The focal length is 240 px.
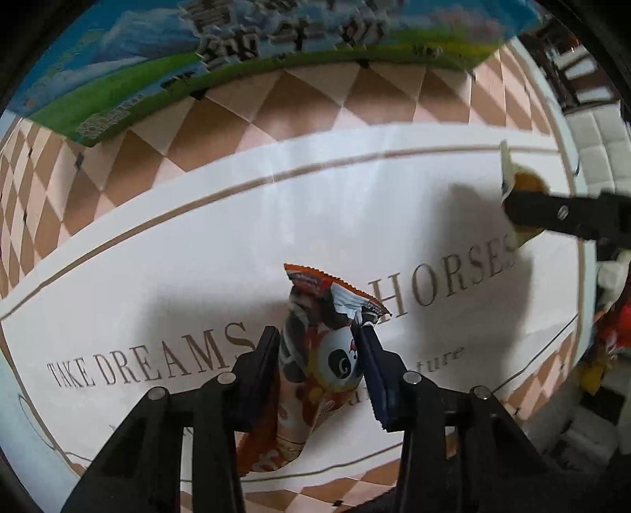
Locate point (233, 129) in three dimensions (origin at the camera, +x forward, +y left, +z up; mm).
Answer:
(137, 58, 93)

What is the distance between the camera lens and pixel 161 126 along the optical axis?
12.7 cm

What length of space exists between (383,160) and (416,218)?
0.047 meters

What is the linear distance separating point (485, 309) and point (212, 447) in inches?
8.79

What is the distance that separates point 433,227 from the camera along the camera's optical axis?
16.4cm

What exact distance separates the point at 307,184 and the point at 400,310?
10.8 cm

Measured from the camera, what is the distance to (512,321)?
18.4cm

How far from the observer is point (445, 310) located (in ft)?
0.563

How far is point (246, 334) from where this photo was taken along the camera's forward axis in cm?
15.0

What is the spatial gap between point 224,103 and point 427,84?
0.565 feet

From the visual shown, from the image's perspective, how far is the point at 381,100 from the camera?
150 mm

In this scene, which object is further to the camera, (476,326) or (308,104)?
(476,326)

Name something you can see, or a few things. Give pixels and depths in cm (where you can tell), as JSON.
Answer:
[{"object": "tablecloth", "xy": [276, 221], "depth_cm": 14.7}, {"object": "box", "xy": [237, 51]}]

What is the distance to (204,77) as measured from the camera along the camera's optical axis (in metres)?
0.108

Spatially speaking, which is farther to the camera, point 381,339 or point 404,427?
point 381,339

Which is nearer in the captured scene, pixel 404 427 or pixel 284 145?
pixel 404 427

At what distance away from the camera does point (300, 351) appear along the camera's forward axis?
89 millimetres

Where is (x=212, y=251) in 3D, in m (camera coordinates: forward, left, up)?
(0.143, 0.068, 0.010)
